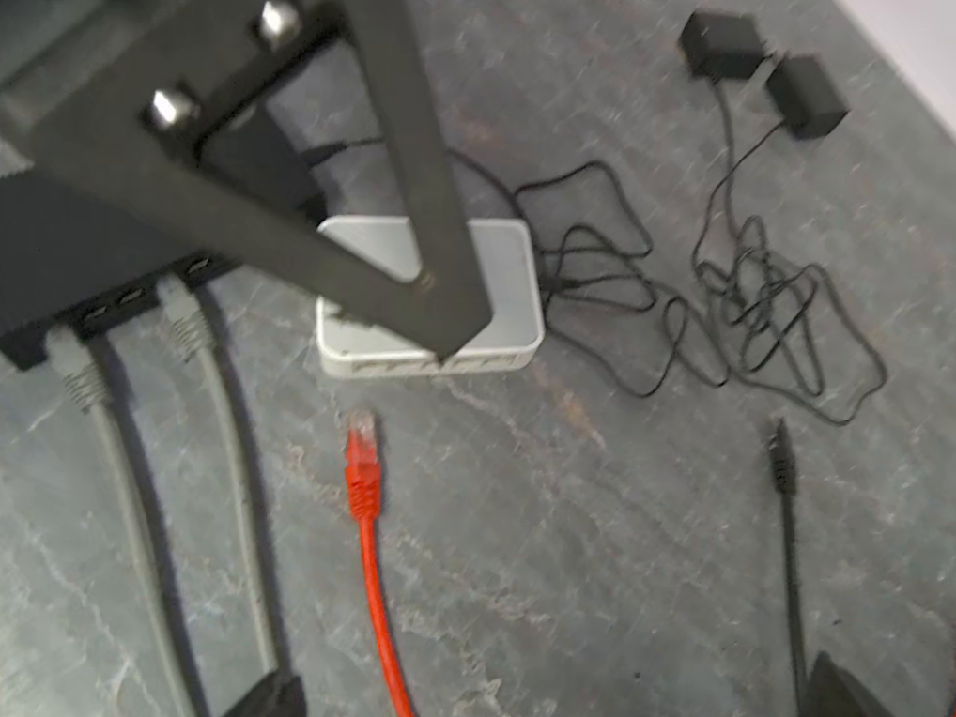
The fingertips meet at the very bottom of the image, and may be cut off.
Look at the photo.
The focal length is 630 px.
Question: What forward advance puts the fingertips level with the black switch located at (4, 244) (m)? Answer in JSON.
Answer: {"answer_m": 0.182}

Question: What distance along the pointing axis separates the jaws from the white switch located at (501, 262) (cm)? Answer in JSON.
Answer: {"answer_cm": 23.9}

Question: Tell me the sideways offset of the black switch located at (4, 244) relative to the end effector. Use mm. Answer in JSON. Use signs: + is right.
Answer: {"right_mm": -216}

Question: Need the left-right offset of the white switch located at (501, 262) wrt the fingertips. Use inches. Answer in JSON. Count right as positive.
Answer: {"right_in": -0.9}

